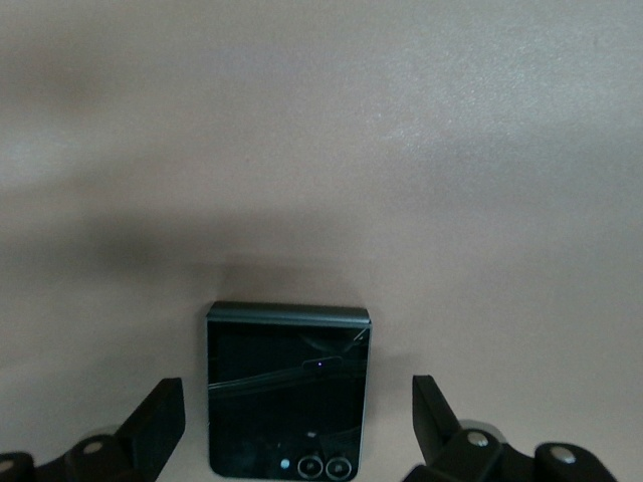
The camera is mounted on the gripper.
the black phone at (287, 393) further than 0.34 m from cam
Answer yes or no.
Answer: no
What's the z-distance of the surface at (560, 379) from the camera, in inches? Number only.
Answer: 7.3
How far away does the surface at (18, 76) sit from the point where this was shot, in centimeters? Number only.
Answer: 16.1
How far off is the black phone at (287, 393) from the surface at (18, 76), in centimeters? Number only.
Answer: 17.6
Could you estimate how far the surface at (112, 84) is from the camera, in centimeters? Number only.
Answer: 16.2
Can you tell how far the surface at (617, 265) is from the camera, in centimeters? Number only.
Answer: 17.7
